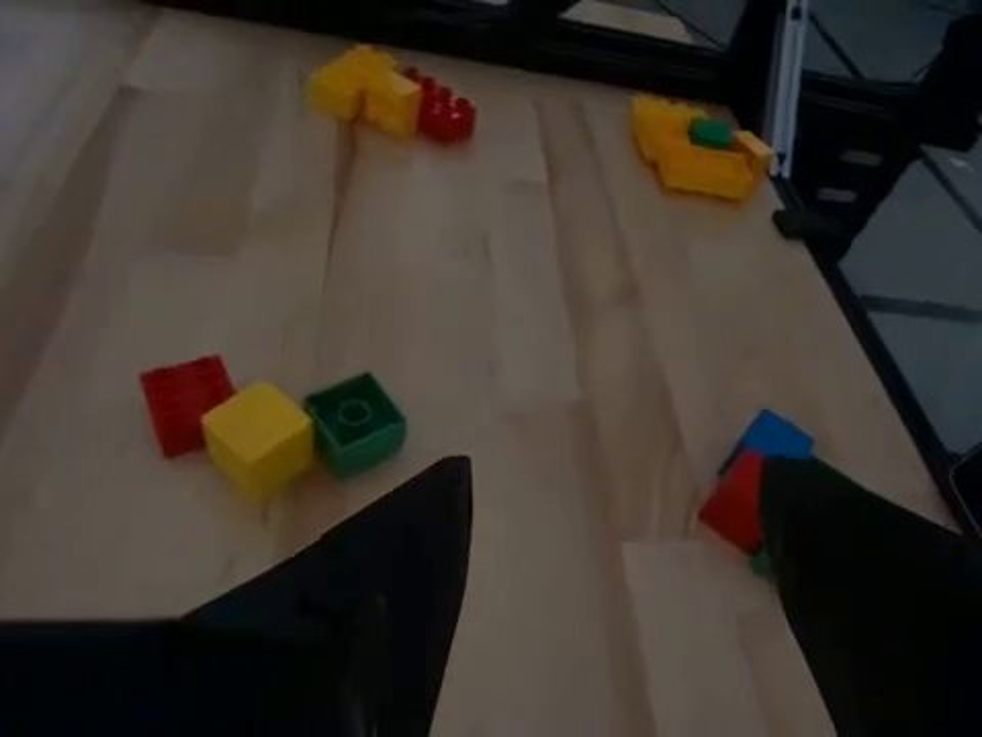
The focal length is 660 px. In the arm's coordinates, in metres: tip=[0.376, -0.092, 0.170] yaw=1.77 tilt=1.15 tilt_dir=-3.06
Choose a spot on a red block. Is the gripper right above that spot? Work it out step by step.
Red block: pixel (185, 387)
Spot straight below the gripper: below the image
Gap right in the image ≈ -0.134 m
Gap up in the image ≈ 0.124 m
Image right, in the arm's axes = (cos(yaw), sin(yaw)) = (cos(1.77), sin(1.77)) = (-0.198, 0.980)
Image up, in the arm's axes = (-sin(yaw), cos(yaw)) = (-0.980, -0.198)
Move = gap right · image right + gap up · image up = -0.134 · (-0.198, 0.980) + 0.124 · (-0.980, -0.198) = (-0.095, -0.156) m
Goal = tip + move = (0.376, -0.092) + (-0.095, -0.156) = (0.281, -0.248) m
Length of the move = √((-0.095)² + (-0.156)²) = 0.183 m
Lined up (within 0.02 m)? 0.183 ≥ 0.02, so no
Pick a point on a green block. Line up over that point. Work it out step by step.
Green block: pixel (359, 418)
Spot straight below the gripper: below the image
Gap right in the image ≈ -0.063 m
Gap up in the image ≈ 0.126 m
Image right, in the arm's axes = (cos(yaw), sin(yaw)) = (cos(1.77), sin(1.77)) = (-0.198, 0.980)
Image up, in the arm's axes = (-sin(yaw), cos(yaw)) = (-0.980, -0.198)
Move = gap right · image right + gap up · image up = -0.063 · (-0.198, 0.980) + 0.126 · (-0.980, -0.198) = (-0.111, -0.087) m
Goal = tip + move = (0.376, -0.092) + (-0.111, -0.087) = (0.265, -0.179) m
Length of the move = √((-0.111)² + (-0.087)²) = 0.141 m
Lined up before the move (within 0.02 m)? 0.141 ≥ 0.02, so no
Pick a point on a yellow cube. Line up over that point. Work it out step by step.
Yellow cube: pixel (258, 428)
Spot straight below the gripper: below the image
Gap right in the image ≈ -0.098 m
Gap up in the image ≈ 0.102 m
Image right, in the arm's axes = (cos(yaw), sin(yaw)) = (cos(1.77), sin(1.77)) = (-0.198, 0.980)
Image up, in the arm's axes = (-sin(yaw), cos(yaw)) = (-0.980, -0.198)
Move = gap right · image right + gap up · image up = -0.098 · (-0.198, 0.980) + 0.102 · (-0.980, -0.198) = (-0.081, -0.116) m
Goal = tip + move = (0.376, -0.092) + (-0.081, -0.116) = (0.295, -0.208) m
Length of the move = √((-0.081)² + (-0.116)²) = 0.141 m
Lined up before the move (within 0.02 m)? 0.141 ≥ 0.02, so no
